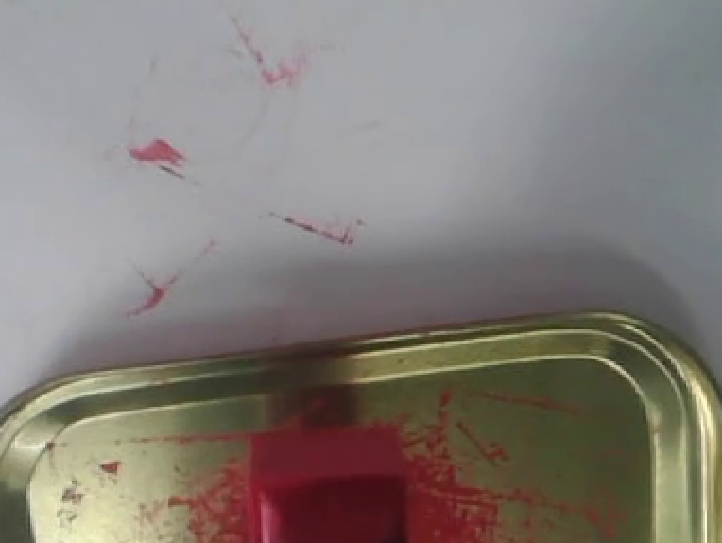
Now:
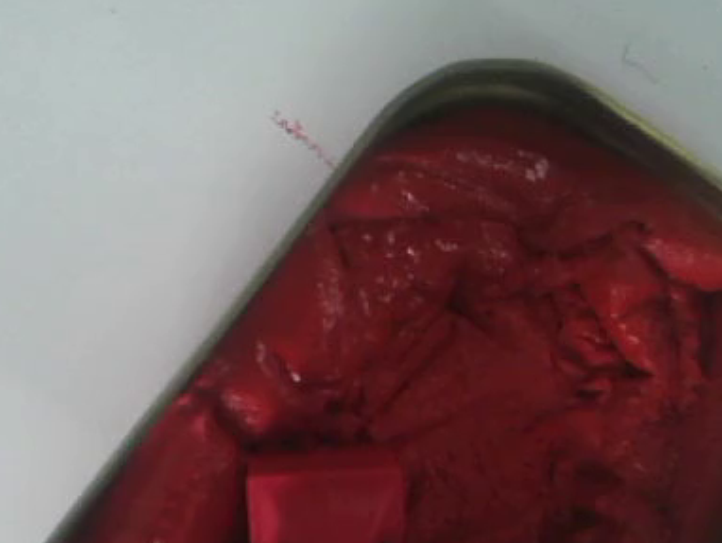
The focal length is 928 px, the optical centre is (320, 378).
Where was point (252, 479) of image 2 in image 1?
moved
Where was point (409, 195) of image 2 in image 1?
out of view
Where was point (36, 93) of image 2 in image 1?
out of view
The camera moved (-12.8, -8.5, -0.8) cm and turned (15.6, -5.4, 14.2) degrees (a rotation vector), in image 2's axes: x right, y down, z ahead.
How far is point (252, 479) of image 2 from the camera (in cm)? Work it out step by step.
In image 1: it moved, so can't triangulate
Depth by eye ≈ 11.7 cm
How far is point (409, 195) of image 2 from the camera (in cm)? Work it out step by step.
In image 1: out of view, so can't triangulate
Depth by eye ≈ 15.3 cm
